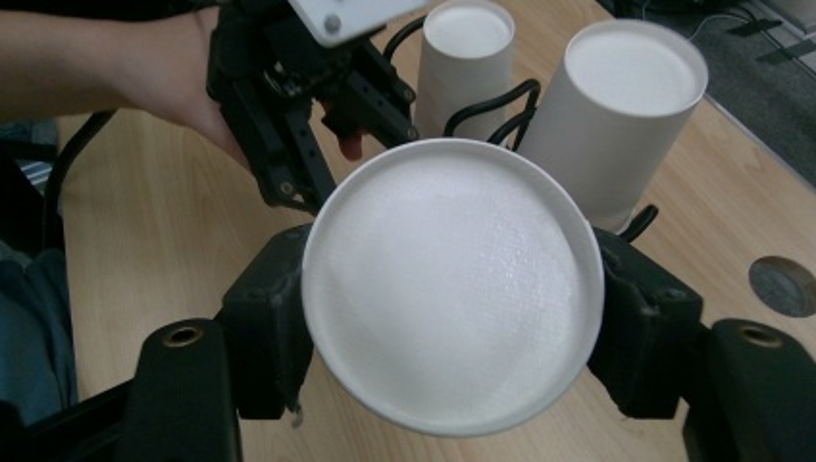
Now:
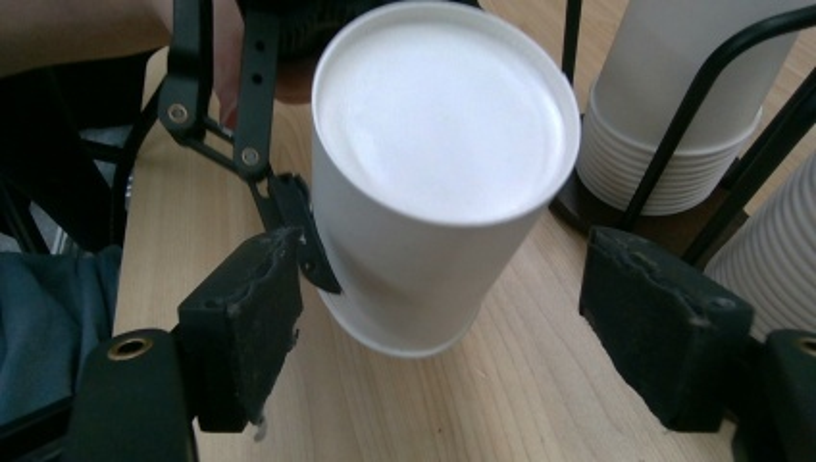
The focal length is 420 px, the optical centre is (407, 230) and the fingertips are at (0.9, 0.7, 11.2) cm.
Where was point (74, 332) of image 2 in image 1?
[42, 328]
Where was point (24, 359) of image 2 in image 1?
[11, 354]
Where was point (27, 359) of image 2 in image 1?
[14, 354]
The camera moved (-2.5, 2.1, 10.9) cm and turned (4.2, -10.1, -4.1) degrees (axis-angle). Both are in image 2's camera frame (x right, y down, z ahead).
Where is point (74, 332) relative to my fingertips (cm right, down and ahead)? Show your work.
Match in image 1: (42, 328)
Lens distortion: small
Without the rotation = (42, 328) rotated by (-4.2, 10.1, 4.1) degrees = (145, 326)
Shift in x = 145 − 74 = 71 px
Pixels from centre = 145 − 407 = -262 px
Depth = (focal length × move right − pixels from centre × move ahead) / shift = (420 × (-2.5) − (-262) × 10.9) / 71 = (-1050 − (-2855.8)) / 71 = 1805.8 / 71 = 25.4 cm
Right of the camera ≈ -20.4 cm
Down from the camera ≈ 6.2 cm
From the fingertips = (right, down, depth) − fingertips = (-20.4, 6.2, 25.4) − (0.9, 0.7, 11.2) = (-21.3, 5.5, 14.2) cm
If I closed now, would that point be between the fingertips? no
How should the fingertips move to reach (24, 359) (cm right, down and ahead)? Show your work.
Match in image 1: (11, 354)
Lens distortion: small
Without the rotation = (11, 354) rotated by (-4.2, 10.1, 4.1) degrees = (118, 346)
Shift in x = 118 − 24 = 94 px
Pixels from centre = 118 − 407 = -289 px
Depth = (focal length × move right − pixels from centre × move ahead) / shift = (420 × (-2.5) − (-289) × 10.9) / 94 = (-1050 − (-3150.1)) / 94 = 2100.1 / 94 = 22.3 cm
Right of the camera ≈ -20.5 cm
Down from the camera ≈ 6.9 cm
From the fingertips = (right, down, depth) − fingertips = (-20.5, 6.9, 22.3) − (0.9, 0.7, 11.2) = (-21.4, 6.2, 11.1) cm
If I closed now, would that point be between the fingertips? no
